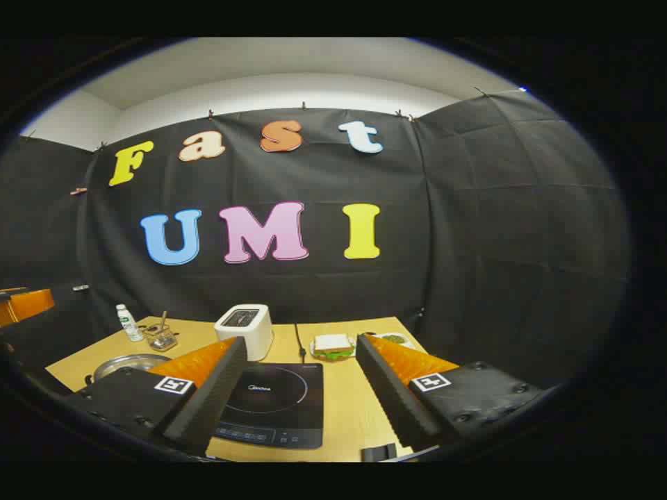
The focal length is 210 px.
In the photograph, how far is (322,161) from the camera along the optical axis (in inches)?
32.91

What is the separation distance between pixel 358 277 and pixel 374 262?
0.324ft

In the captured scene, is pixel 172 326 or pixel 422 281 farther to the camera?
pixel 422 281

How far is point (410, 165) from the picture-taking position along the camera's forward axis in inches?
36.00

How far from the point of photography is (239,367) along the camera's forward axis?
107 millimetres

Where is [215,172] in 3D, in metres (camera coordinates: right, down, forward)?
(-0.497, -0.407, 0.758)

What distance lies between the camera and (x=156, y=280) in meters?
0.74

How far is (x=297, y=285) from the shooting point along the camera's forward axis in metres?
0.86

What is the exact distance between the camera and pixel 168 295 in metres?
0.76

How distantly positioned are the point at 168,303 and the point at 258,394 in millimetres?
807

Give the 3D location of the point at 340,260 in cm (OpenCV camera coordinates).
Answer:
(2.8, 4.7, 88.3)

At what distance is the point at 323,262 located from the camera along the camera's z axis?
2.857 feet

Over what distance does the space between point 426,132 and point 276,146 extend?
81.2 centimetres

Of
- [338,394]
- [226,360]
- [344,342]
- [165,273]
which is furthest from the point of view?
[165,273]

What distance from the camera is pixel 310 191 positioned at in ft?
2.74

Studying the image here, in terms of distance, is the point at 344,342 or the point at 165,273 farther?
the point at 165,273

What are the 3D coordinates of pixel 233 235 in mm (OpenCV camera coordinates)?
(-407, -73, 794)

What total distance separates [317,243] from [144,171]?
982 millimetres

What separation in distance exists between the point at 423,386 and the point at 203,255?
93.9 cm

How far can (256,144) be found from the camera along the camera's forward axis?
772mm

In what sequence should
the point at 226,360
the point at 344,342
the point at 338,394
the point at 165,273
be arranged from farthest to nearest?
the point at 165,273
the point at 344,342
the point at 338,394
the point at 226,360

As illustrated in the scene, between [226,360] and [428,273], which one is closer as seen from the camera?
[226,360]

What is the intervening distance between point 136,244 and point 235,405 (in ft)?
3.12
